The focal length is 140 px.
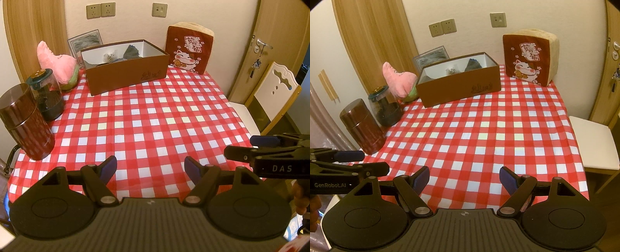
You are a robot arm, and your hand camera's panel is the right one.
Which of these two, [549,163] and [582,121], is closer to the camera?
[549,163]

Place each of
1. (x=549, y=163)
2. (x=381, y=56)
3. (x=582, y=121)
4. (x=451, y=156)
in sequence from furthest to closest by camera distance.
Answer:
(x=582, y=121)
(x=381, y=56)
(x=451, y=156)
(x=549, y=163)

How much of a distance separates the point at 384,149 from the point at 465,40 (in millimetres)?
748

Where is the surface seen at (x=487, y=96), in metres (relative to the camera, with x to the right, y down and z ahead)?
(0.093, -0.159, 0.585)

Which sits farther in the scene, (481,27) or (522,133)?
(481,27)

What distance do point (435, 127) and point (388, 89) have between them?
26.1 centimetres

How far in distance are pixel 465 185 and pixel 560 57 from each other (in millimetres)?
889

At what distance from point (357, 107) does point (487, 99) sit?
19.11 inches

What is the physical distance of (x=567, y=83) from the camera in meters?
0.75

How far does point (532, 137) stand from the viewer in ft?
1.29

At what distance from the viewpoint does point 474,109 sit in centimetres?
53.7

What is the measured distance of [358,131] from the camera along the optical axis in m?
0.40

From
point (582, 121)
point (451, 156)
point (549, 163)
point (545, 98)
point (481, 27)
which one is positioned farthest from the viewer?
point (582, 121)

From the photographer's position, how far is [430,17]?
0.66m

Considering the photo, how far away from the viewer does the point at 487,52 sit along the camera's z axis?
0.78 m

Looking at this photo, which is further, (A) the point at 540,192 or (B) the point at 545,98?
(B) the point at 545,98

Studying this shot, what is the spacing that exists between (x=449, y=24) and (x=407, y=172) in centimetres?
82.6

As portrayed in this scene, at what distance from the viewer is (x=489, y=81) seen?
0.56m

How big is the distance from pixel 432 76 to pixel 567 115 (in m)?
0.68

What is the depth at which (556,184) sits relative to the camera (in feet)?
0.24

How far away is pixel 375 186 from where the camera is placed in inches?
2.70

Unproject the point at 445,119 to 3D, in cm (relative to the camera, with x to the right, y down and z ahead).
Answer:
(-7.0, -5.6, 53.6)

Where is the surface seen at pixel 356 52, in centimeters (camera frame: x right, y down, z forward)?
(-47.3, -35.8, 42.1)
